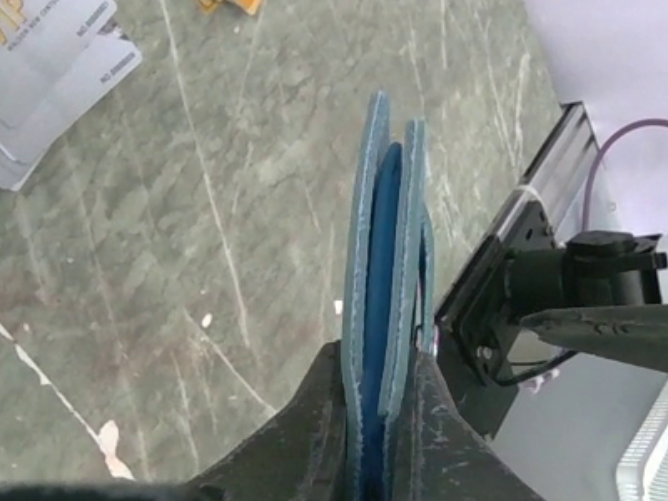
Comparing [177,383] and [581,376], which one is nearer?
[177,383]

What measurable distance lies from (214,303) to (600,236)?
33.4 centimetres

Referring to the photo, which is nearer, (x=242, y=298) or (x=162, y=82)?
(x=162, y=82)

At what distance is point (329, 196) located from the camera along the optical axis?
48.4cm

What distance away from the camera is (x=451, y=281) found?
586 millimetres

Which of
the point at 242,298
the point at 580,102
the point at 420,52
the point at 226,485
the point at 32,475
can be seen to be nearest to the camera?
the point at 226,485

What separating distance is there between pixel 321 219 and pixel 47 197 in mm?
180

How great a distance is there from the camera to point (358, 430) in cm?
9.9

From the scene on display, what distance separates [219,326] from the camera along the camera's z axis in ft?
1.34

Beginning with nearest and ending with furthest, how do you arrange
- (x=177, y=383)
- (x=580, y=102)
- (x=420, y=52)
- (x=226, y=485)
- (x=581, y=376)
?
(x=226, y=485) → (x=177, y=383) → (x=420, y=52) → (x=581, y=376) → (x=580, y=102)

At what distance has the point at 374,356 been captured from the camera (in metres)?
0.11

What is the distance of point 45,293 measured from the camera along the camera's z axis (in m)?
0.34

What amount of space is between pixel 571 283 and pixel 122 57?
0.39 meters

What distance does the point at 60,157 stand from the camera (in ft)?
1.15

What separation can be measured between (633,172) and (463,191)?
0.34m

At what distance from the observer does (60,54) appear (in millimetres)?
340

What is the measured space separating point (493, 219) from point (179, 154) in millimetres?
334

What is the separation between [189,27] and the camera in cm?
41.3

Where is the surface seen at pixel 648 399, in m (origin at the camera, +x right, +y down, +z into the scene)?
(0.417, 0.198, 0.906)

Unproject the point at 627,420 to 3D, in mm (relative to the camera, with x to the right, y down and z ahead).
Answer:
(359, 208, 841)

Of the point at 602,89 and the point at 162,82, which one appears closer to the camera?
the point at 162,82

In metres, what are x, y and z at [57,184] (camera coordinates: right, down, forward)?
(-0.125, -0.030, 0.348)

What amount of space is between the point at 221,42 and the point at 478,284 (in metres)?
0.29
